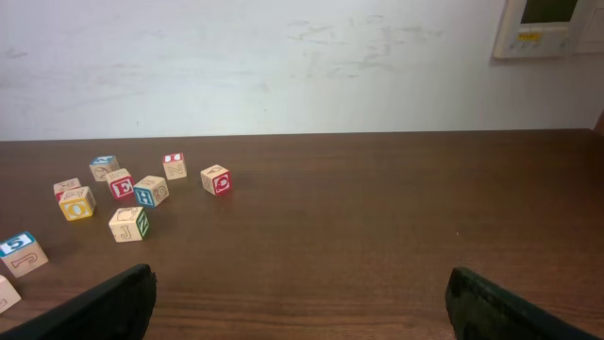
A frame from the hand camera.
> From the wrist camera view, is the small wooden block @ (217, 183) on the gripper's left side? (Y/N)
Y
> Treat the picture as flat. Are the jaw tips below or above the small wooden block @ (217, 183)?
below
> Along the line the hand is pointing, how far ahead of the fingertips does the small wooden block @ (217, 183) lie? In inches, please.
12.5 inches
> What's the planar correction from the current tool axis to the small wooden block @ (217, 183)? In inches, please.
4.7 inches to the left, 5.1 inches down
